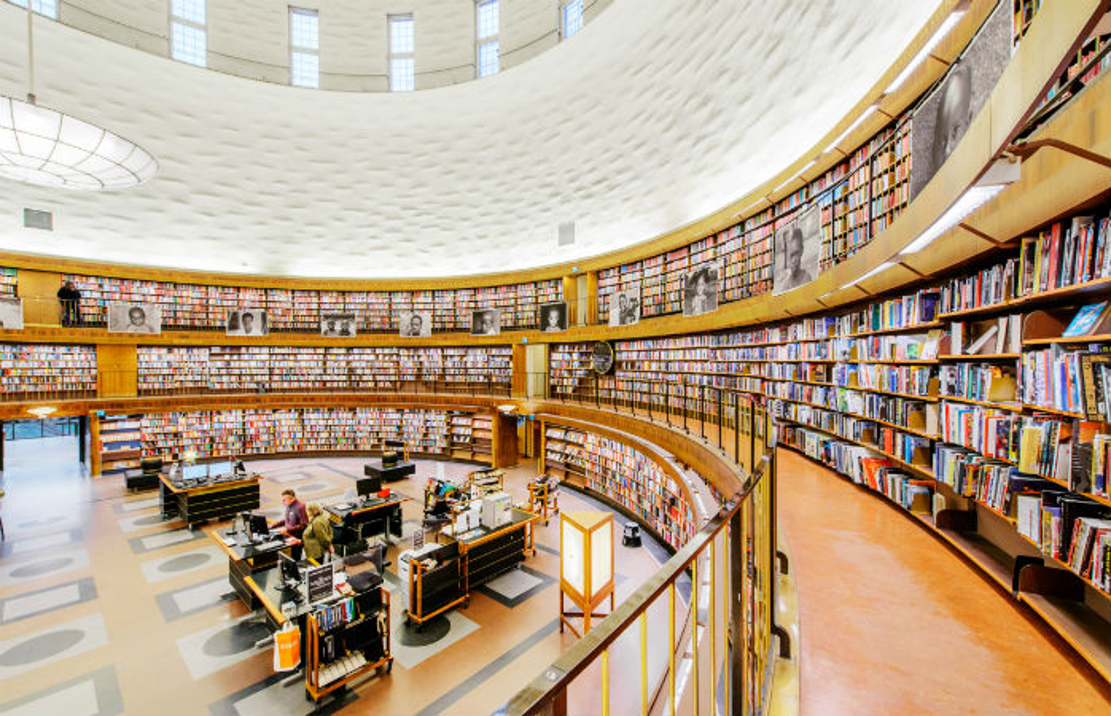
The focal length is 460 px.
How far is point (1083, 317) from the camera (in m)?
2.096
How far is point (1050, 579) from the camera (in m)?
2.286
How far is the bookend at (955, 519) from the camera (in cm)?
319.9
